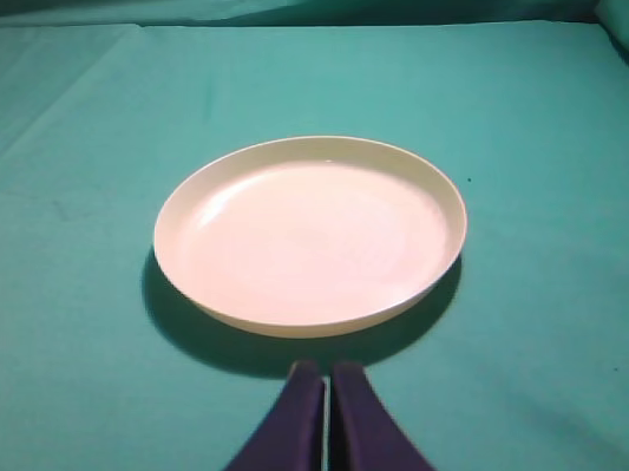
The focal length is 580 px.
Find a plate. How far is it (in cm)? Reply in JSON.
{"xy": [315, 236], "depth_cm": 36.3}
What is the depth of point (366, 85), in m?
0.533
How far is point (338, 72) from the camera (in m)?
0.560
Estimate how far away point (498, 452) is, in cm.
24.6
